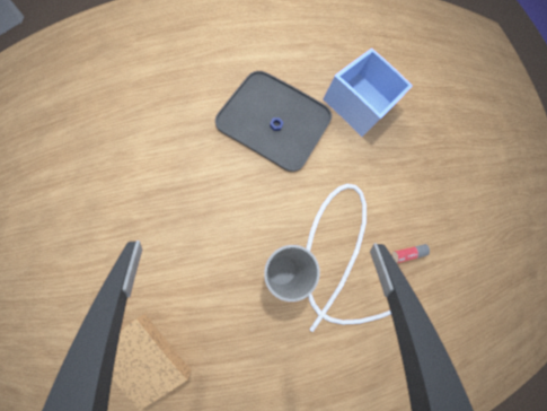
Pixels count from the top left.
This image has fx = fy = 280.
Question: If the hand keeps moving straight where it points, how far until the fingertips are level with the battery?
Answer: About 0.183 meters.

Question: gripper has to go right for point (356, 251)?
Answer: Yep.

Question: What is the remaining forward travel for the fingers to reach the cup?
Answer: About 0.173 meters.

Question: What is the lateral distance, with direction, from the gripper tips to the battery?
Answer: Right 0.274 meters.

Question: In this wrist-cam shot, is the box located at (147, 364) on the left or the right side of the fingers?
Answer: Left.

Question: Relative to my fingertips, how far to the side is the nut?
Answer: Right 0.053 meters.

Question: How far should I advance the hand so its fingertips are level with the box?
Answer: About 0.042 meters.

